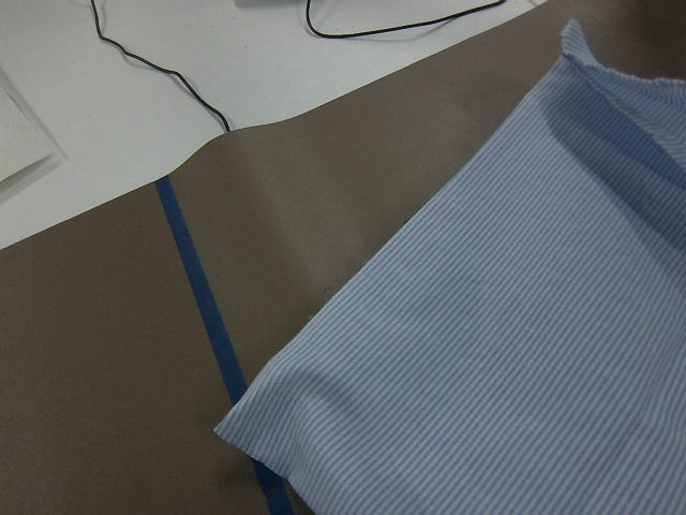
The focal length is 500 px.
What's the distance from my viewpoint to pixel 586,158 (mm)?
Somewhere near 284 mm.
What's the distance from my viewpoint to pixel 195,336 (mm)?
Somewhere near 268 mm.
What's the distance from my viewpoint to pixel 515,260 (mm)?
Somewhere near 255 mm.
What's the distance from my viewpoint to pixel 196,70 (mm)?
Somewhere near 559 mm.
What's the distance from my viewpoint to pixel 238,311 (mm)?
Somewhere near 272 mm.
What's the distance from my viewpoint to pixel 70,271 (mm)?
Somewhere near 303 mm.
